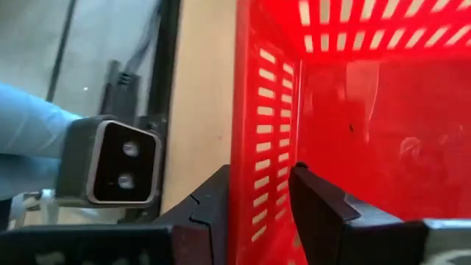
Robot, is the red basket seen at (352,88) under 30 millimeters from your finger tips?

no

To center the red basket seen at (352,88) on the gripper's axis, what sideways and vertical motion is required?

53 millimeters to the right, 32 millimeters up

